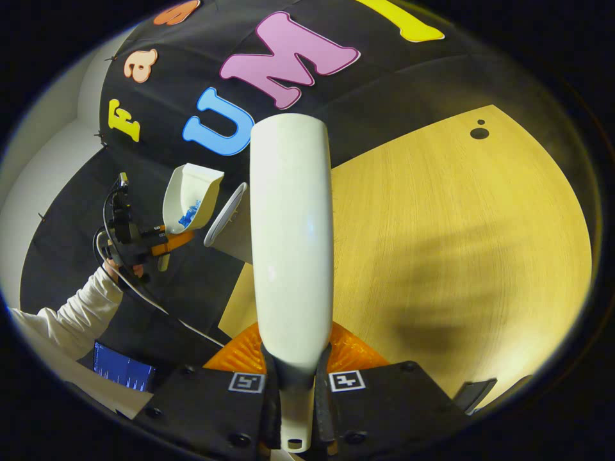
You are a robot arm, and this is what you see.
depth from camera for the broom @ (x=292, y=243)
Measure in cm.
Around 8.3cm
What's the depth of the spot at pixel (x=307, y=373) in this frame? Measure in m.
Around 0.085m
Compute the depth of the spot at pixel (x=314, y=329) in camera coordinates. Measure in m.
Around 0.085m
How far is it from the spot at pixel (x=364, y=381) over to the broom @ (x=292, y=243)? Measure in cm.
Around 6.9cm
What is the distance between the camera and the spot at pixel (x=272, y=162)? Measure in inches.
Around 3.3in
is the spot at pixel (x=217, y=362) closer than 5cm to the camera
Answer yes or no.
No
